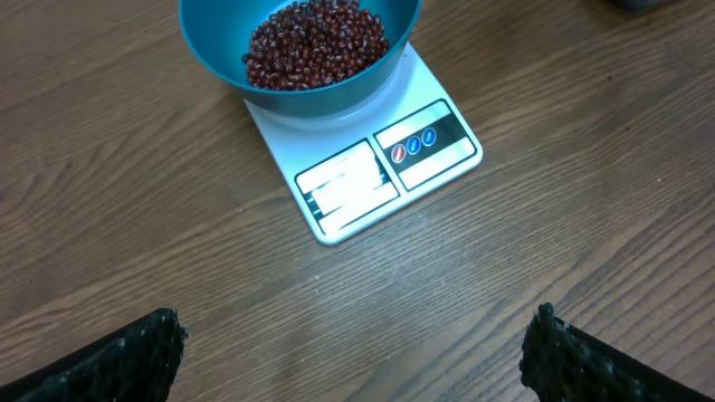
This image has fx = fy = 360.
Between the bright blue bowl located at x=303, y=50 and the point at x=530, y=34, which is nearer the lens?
The bright blue bowl located at x=303, y=50

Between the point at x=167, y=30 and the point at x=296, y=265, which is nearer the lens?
The point at x=296, y=265

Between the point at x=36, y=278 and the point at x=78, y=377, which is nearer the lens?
The point at x=78, y=377

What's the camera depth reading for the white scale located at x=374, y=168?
Approximately 0.292 meters

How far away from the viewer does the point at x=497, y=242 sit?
Approximately 0.286 meters

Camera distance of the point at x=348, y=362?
Approximately 0.267 meters

